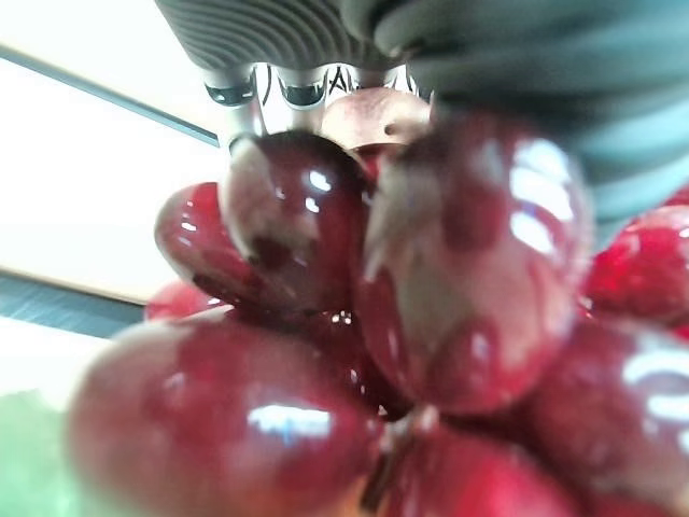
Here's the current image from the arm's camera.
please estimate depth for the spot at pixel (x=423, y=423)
3.0 inches
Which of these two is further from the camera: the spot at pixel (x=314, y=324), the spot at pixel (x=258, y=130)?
The spot at pixel (x=258, y=130)
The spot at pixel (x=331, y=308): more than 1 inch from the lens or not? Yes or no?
Yes
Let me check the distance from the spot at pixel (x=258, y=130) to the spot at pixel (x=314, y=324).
3.0 inches
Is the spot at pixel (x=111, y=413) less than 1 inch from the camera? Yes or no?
No
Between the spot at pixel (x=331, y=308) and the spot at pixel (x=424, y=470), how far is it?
1.5 inches
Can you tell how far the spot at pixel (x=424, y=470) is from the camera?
2.7 inches
